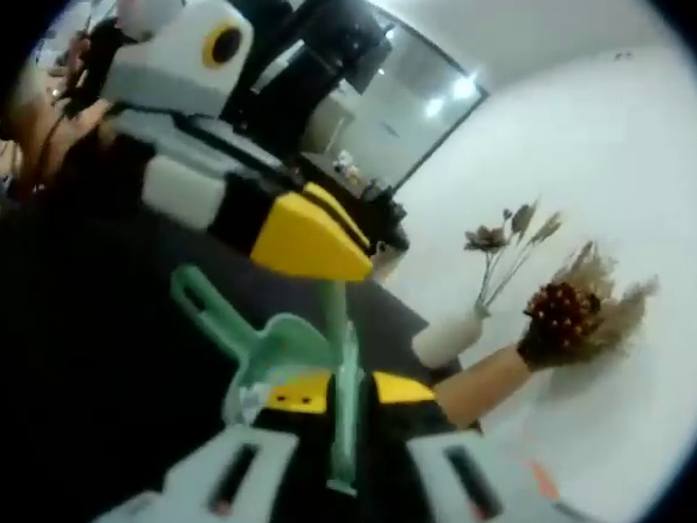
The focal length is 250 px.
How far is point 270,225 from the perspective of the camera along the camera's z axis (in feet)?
0.263

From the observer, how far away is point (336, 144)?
6.997ft

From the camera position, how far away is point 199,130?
0.317 feet

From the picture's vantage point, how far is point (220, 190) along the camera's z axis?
71mm

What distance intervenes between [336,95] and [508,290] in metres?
2.239

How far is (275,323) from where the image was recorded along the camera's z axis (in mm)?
190

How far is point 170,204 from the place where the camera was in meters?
0.066

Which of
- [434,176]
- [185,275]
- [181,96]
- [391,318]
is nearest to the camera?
[181,96]

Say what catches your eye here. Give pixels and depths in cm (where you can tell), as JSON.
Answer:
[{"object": "green dustpan", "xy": [277, 345], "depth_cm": 20.5}, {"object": "green broom", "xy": [342, 384]}]

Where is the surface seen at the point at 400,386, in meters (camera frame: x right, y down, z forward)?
(0.022, 0.053, 0.093)

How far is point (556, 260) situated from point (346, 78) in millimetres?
986

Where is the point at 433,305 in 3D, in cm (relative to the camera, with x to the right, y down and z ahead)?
(26.0, 13.8, 71.7)

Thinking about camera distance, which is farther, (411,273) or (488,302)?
(411,273)

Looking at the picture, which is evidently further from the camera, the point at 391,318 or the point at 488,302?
the point at 391,318

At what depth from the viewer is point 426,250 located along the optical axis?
3.267 feet

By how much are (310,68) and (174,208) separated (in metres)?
0.953

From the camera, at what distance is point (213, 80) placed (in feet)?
0.286

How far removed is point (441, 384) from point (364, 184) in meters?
1.273
